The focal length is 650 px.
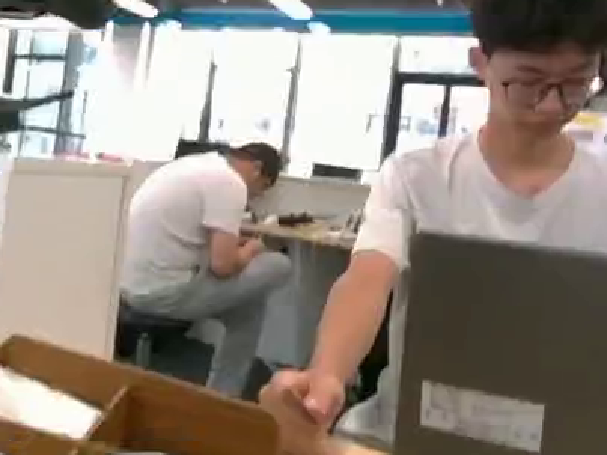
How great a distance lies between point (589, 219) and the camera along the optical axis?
2.391 ft

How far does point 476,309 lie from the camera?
38.3 cm

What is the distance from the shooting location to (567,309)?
0.372 meters

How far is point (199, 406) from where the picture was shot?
0.367 metres

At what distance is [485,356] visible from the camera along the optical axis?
0.384 m

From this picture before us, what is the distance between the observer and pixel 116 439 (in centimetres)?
37.0

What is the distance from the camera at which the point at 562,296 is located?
14.62 inches

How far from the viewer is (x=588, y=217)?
729mm

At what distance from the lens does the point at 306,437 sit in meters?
0.598
